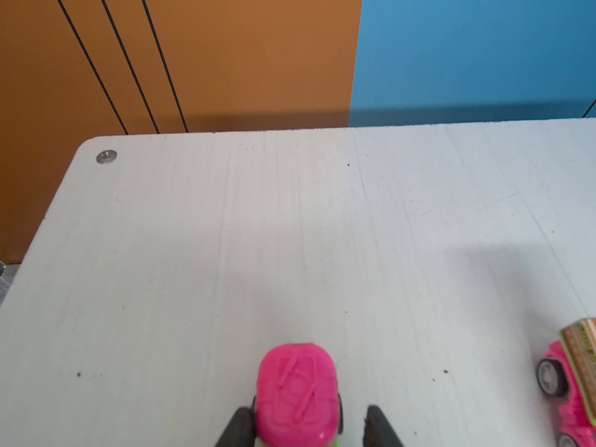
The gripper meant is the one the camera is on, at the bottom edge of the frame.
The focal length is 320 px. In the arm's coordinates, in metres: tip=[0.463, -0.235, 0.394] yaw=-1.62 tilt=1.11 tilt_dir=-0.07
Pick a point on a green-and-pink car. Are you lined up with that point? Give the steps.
Green-and-pink car: pixel (297, 438)
Spot straight below the gripper: (305, 427)
Offset right in the image ~ -0.003 m
Offset up in the image ~ -0.004 m
Image right, in the arm's axes = (cos(yaw), sin(yaw)) = (cos(-1.62), sin(-1.62)) = (-0.049, -0.999)
Image up, in the arm's axes = (-sin(yaw), cos(yaw)) = (0.999, -0.049)
Move = offset right * image right + offset up * image up = -0.003 * (-0.049, -0.999) + (-0.004) * (0.999, -0.049) = (-0.004, 0.003) m
Target = tip + move = (0.463, -0.235) + (-0.004, 0.003) = (0.459, -0.232) m
Length of the move = sqrt((-0.004)**2 + 0.003**2) = 0.005 m
Lined up (within 0.02 m)? 0.005 < 0.02, so yes
